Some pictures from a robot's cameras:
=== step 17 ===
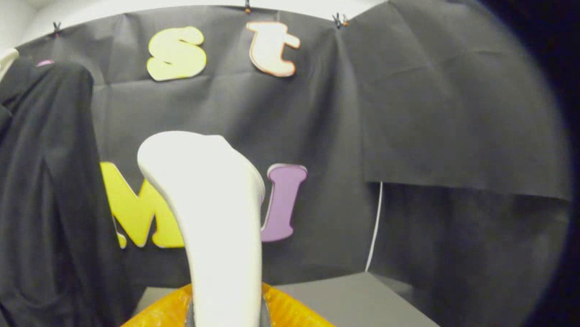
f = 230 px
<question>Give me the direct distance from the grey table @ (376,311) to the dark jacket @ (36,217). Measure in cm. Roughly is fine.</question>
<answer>about 56 cm</answer>
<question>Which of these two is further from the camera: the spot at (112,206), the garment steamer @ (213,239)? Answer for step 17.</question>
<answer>the spot at (112,206)</answer>
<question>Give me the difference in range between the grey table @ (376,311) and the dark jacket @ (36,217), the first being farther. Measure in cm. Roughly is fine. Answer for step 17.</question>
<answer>about 18 cm</answer>
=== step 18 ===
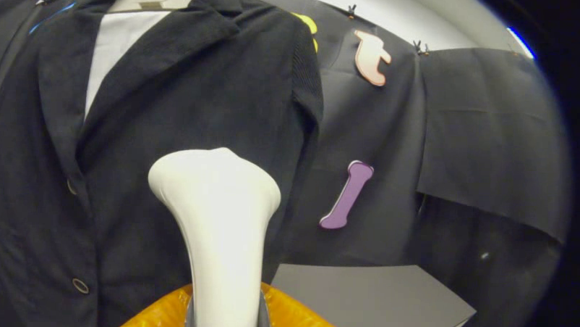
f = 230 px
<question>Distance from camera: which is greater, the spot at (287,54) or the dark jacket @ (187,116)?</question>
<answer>the spot at (287,54)</answer>
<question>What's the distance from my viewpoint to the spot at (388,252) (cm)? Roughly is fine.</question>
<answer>about 90 cm</answer>
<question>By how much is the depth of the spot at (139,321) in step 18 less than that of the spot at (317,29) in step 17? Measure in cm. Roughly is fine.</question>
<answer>74 cm</answer>
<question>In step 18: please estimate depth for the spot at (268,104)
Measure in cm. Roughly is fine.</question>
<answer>about 22 cm</answer>
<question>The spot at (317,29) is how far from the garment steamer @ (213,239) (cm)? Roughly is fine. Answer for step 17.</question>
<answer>about 99 cm</answer>
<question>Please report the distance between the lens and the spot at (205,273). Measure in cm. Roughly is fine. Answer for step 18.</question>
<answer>about 10 cm</answer>
